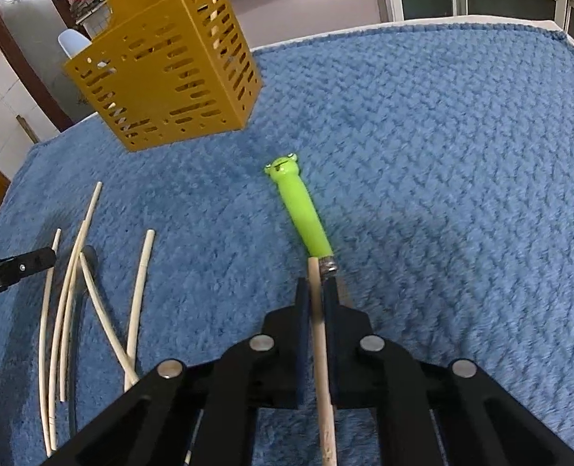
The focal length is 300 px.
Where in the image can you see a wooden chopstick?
(321, 354)

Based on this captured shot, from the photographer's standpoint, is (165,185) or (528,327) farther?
(165,185)

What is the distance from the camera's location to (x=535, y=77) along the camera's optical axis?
0.17 meters

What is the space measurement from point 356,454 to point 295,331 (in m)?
0.08

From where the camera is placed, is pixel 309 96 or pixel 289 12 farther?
pixel 289 12

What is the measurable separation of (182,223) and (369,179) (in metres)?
0.13

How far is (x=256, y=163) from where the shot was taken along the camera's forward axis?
0.702ft

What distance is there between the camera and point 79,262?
0.702 feet

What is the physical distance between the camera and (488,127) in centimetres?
16.5

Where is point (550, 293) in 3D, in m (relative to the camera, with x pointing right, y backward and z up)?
(0.131, -0.104, -0.035)

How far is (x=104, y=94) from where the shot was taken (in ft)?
0.73

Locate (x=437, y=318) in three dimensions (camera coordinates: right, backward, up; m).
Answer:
(0.070, -0.124, -0.042)

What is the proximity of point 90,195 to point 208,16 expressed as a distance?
0.23 m

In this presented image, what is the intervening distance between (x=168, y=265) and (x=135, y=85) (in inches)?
6.17

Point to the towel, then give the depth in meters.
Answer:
[459,179], 0.155 meters

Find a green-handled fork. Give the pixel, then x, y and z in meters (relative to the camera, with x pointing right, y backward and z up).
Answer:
[301, 209], at (0.008, -0.169, 0.014)

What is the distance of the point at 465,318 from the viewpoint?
118 millimetres

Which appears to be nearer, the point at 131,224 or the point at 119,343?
the point at 119,343

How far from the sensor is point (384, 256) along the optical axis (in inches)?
5.85

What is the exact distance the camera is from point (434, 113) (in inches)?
7.34
